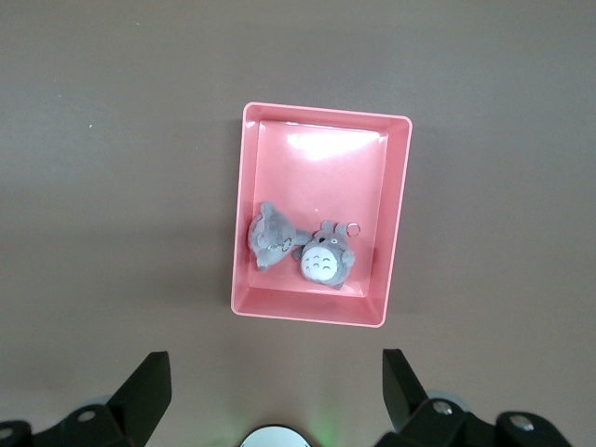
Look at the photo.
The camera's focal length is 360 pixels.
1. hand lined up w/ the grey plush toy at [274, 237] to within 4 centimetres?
yep
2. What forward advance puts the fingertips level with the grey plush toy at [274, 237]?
I'd say 40.3 centimetres.
